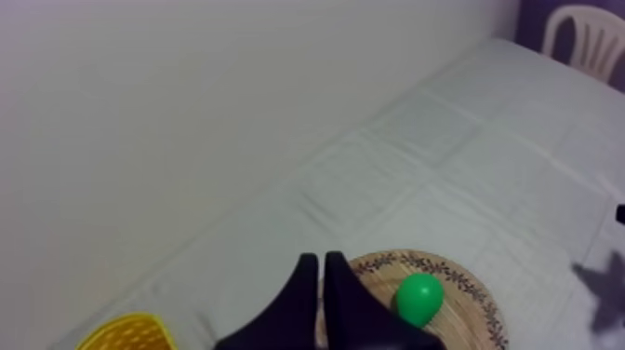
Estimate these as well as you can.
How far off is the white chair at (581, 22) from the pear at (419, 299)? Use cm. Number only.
113
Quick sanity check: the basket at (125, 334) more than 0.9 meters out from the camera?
no
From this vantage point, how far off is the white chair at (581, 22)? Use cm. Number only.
89
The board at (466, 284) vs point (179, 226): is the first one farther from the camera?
no
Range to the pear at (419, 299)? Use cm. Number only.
45
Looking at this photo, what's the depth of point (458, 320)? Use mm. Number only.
465
